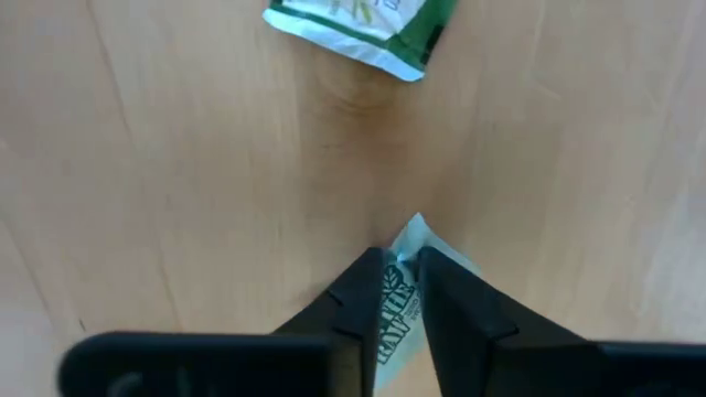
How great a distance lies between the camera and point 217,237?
10.3cm

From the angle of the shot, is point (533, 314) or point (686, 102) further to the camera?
point (686, 102)

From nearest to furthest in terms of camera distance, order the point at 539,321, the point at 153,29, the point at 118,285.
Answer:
the point at 539,321
the point at 153,29
the point at 118,285

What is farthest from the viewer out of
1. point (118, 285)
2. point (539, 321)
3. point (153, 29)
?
point (118, 285)

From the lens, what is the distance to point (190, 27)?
83 mm

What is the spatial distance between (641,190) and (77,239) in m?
0.160

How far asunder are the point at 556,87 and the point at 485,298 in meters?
0.055

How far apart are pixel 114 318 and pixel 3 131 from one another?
61mm

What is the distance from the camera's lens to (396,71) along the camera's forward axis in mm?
81

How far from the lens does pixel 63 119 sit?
9.2cm

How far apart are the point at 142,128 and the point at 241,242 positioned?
3.9 cm

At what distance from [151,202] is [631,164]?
0.427 feet

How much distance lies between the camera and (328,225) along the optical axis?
10.1 centimetres

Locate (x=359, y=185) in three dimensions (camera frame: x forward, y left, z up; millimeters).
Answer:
(97, -1, 4)

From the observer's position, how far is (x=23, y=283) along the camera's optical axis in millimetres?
110

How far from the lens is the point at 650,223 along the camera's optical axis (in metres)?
0.099

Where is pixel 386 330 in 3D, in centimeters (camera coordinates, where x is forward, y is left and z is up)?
(11.0, -0.9, -3.9)

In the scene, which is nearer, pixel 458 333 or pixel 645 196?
pixel 458 333

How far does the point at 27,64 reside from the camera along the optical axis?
0.087 meters

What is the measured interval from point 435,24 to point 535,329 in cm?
6.6

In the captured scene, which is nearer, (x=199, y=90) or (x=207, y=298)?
(x=199, y=90)

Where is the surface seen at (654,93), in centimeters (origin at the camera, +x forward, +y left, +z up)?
(8.7, -7.3, 2.7)

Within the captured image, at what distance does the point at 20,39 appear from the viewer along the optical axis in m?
0.085
